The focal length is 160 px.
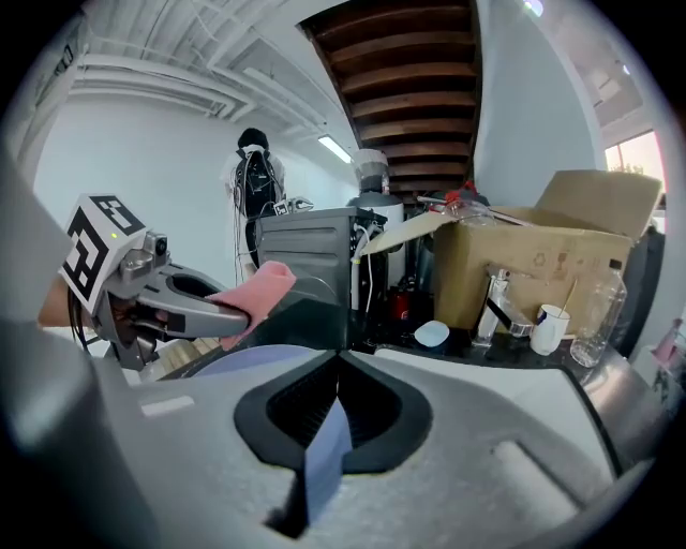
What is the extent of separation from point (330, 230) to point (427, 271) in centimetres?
99.9

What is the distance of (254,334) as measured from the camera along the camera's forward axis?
339 millimetres

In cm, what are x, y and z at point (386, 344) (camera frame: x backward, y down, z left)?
(-30.8, 14.6, -9.5)

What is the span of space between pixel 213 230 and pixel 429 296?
87.79 inches

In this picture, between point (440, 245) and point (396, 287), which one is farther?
point (396, 287)

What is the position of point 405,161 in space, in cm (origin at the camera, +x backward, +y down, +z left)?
(-162.1, -130.2, -77.4)

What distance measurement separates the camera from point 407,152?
146.5 cm

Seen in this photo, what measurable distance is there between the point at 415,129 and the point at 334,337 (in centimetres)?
191.4

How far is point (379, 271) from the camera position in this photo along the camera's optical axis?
842 mm

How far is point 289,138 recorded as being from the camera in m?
2.140

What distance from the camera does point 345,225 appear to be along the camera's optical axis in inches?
20.94

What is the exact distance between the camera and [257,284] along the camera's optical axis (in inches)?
5.77

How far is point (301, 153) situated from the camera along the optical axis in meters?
2.422

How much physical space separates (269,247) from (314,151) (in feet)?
9.481

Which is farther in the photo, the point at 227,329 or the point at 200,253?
the point at 200,253

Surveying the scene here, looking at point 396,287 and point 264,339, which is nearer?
point 264,339

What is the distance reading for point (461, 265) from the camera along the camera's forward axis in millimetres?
311

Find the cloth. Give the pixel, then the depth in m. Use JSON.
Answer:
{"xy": [248, 292], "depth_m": 0.142}
